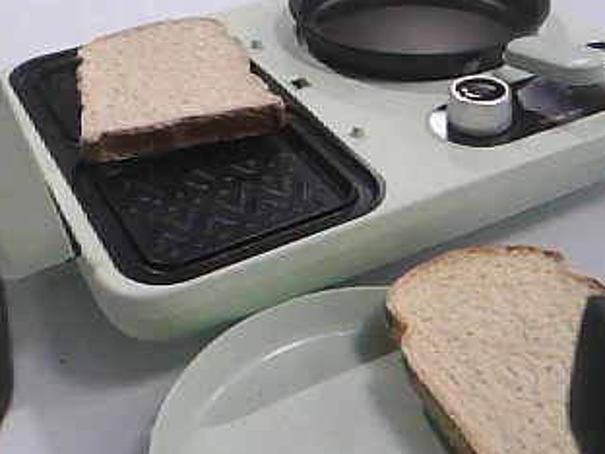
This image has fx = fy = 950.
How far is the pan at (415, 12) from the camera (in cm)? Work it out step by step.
Actual size ≈ 15.8 cm
Opposite edges: (293, 14), (547, 14)
Size in the image = 547 − 293 = 254 px
Distance = focal length × actual size ÷ size in the image = 950 × 15.8 ÷ 254 = 59.1 cm
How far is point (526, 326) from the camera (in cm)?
41.6
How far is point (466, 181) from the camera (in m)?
0.467
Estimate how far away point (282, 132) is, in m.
0.515
